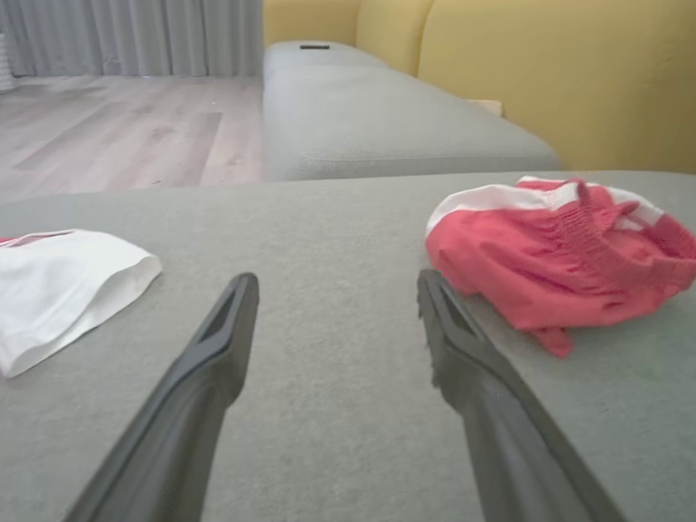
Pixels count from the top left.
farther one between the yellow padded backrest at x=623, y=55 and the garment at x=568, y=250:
The yellow padded backrest
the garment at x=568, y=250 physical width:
14.4 centimeters
